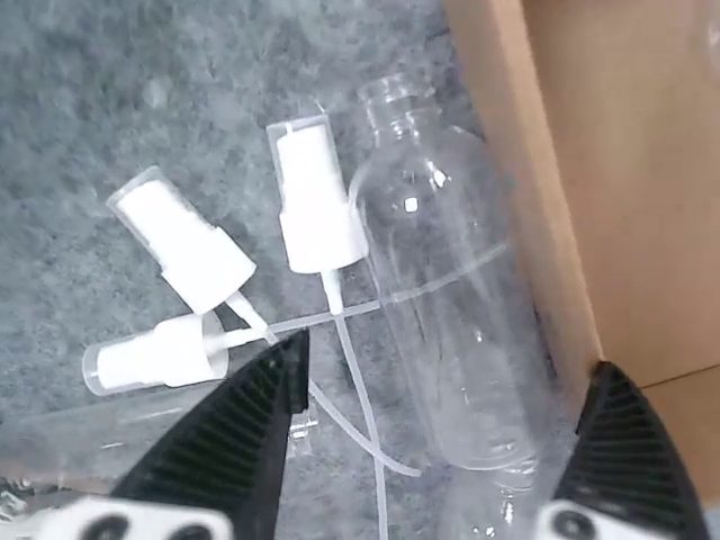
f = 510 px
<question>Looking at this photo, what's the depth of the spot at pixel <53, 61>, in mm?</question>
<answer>137</answer>
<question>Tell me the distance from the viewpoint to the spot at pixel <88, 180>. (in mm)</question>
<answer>150</answer>
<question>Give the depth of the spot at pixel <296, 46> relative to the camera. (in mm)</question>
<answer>137</answer>
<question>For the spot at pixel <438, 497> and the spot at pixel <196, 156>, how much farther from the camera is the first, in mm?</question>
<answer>51</answer>
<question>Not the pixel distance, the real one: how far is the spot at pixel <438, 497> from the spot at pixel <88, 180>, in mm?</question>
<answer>166</answer>
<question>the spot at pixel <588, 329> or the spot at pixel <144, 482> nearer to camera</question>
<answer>spot at pixel <144, 482></answer>
